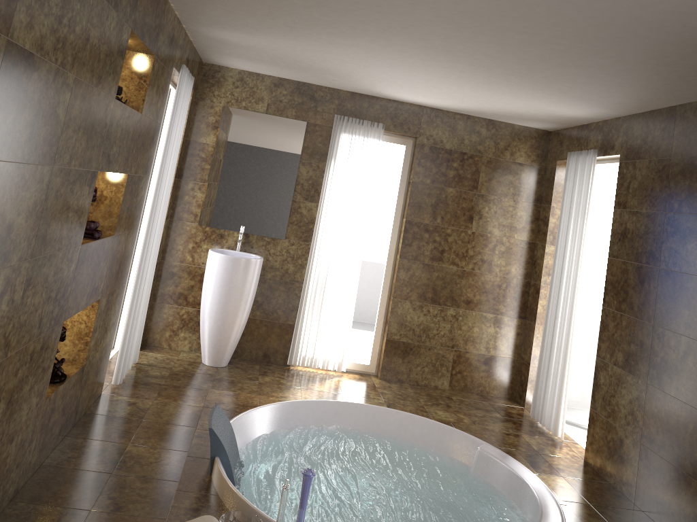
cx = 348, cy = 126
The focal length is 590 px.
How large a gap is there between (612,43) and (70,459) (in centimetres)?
340

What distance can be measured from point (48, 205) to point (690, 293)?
3.44 m

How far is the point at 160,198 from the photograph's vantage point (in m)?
4.27

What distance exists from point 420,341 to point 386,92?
7.43ft

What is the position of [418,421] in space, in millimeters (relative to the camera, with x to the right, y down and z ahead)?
(451, 1913, 3799)

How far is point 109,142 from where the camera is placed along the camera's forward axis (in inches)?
115

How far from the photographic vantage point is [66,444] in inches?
120

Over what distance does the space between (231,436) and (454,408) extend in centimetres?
239

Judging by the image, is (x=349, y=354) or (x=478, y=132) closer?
(x=478, y=132)

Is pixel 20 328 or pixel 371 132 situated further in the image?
pixel 371 132

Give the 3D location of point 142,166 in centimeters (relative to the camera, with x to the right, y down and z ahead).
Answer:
(-131, 26, 373)

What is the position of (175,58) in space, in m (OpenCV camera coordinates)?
(-1.20, -0.47, 4.11)

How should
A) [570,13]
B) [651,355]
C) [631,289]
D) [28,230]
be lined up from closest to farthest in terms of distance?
[28,230]
[570,13]
[651,355]
[631,289]

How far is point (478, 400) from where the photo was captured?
16.8 ft

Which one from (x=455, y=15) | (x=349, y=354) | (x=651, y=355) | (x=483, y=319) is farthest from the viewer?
(x=349, y=354)

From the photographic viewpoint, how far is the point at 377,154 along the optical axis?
541 cm

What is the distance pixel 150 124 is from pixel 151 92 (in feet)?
0.83

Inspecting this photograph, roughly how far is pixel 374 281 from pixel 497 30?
5446mm

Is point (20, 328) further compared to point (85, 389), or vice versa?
point (85, 389)

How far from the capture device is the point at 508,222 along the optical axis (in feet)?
18.1

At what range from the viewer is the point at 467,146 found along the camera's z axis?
218 inches

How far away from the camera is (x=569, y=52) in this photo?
126 inches

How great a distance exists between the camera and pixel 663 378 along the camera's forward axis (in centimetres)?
353
